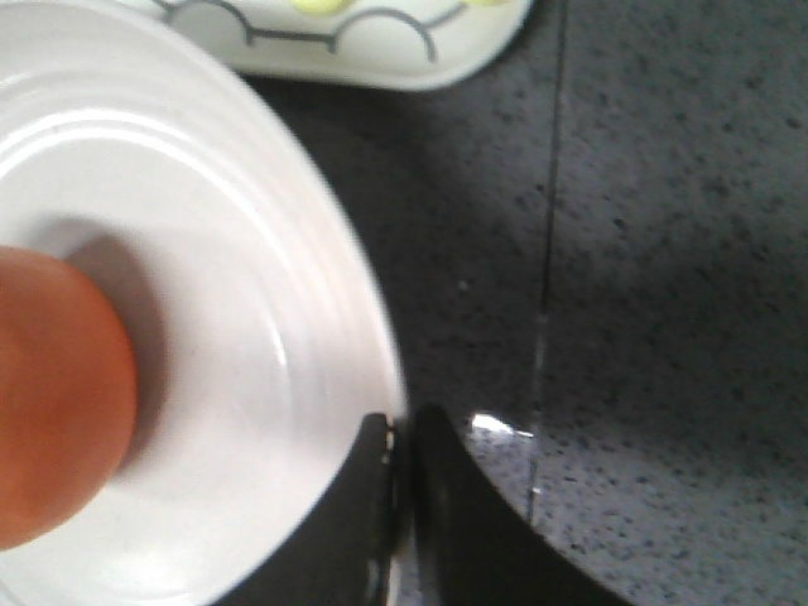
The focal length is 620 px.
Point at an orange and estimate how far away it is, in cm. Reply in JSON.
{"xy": [66, 352], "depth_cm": 15.0}
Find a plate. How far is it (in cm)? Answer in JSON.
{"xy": [149, 173], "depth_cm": 16.3}
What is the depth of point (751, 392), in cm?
17.1
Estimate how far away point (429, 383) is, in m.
0.189
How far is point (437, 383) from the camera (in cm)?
18.9
